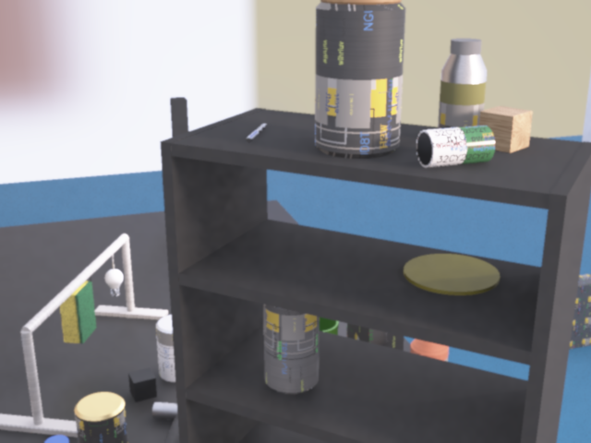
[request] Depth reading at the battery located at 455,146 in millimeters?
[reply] 653
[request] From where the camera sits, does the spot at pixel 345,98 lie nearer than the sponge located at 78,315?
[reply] Yes.
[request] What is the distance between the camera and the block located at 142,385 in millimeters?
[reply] 1343
